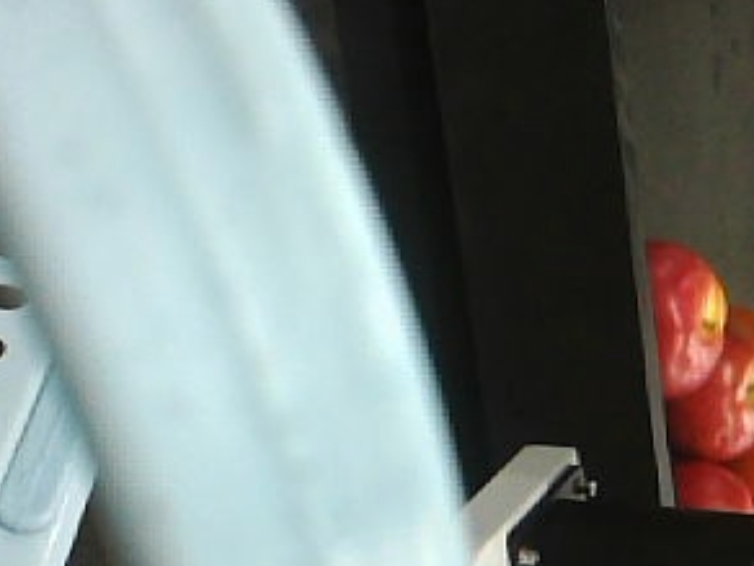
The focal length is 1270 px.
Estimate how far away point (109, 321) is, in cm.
6.1
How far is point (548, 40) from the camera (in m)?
0.73
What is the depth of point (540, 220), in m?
0.77
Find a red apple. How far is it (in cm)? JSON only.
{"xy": [685, 288], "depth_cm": 85.0}
